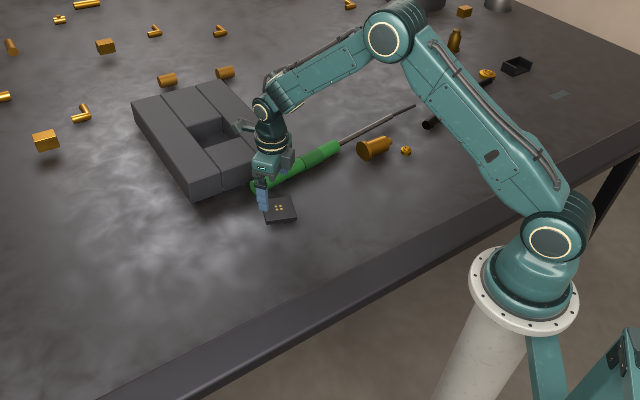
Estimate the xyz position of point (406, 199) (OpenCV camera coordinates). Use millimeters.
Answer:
(205, -1, 1160)

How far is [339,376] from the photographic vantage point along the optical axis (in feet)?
5.423

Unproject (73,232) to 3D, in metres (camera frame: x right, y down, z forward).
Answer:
(-0.518, 0.068, 1.026)

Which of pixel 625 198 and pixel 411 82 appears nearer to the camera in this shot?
pixel 411 82

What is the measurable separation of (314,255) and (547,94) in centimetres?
102.8

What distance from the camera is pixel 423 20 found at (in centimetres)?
67.6

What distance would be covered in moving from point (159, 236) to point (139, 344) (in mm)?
255

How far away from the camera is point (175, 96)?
131.4 cm

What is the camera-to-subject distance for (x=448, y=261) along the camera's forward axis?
80.94 inches

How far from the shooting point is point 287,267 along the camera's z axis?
0.990 metres

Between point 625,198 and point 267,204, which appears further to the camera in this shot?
point 625,198

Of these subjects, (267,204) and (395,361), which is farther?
(395,361)

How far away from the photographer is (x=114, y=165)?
1192 millimetres

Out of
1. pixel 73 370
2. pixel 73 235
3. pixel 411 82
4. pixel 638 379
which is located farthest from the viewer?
pixel 73 235

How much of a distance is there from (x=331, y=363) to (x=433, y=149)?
83.6cm

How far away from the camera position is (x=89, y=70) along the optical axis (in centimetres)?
151.6

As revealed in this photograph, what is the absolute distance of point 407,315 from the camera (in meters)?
1.847

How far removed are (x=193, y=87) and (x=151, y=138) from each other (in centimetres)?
22.0

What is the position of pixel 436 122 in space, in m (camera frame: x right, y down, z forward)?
(0.330, -0.220, 1.385)

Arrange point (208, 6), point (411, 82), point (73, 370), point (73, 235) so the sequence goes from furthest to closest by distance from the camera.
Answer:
1. point (208, 6)
2. point (73, 235)
3. point (73, 370)
4. point (411, 82)

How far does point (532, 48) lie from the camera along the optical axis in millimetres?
1812

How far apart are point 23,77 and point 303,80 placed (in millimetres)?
1096

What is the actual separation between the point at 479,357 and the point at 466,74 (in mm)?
519
